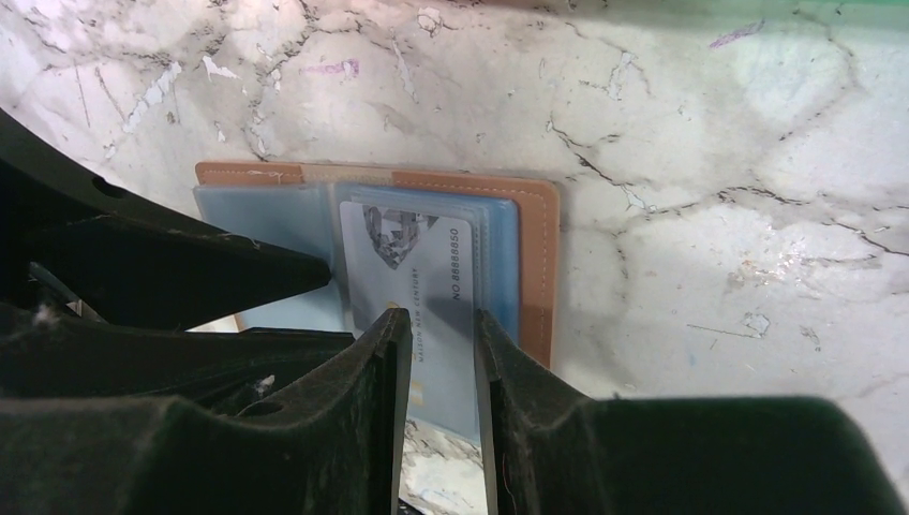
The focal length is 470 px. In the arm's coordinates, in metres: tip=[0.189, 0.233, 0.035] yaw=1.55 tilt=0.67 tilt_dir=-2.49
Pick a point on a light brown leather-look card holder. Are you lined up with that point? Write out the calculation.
Light brown leather-look card holder: pixel (532, 193)
Where the gripper would land if it went straight down: (457, 304)
Offset right in the picture: about 0.023 m
Offset up in the picture: about 0.038 m
Picture right, in the arm's axes = (cos(yaw), sin(yaw)) = (cos(1.55), sin(1.55)) = (0.021, 1.000)
Picture up, in the arm's axes = (-sin(yaw), cos(yaw)) = (-1.000, 0.021)
Move = offset right * picture right + offset up * picture up = 0.023 * (0.021, 1.000) + 0.038 * (-1.000, 0.021) = (-0.038, 0.024) m
Goal = tip + move = (0.189, 0.233) + (-0.038, 0.024) = (0.151, 0.257) m
Length of the move = sqrt((-0.038)^2 + 0.024^2) = 0.045 m
Lined up (within 0.02 m)? 0.045 >= 0.02, so no
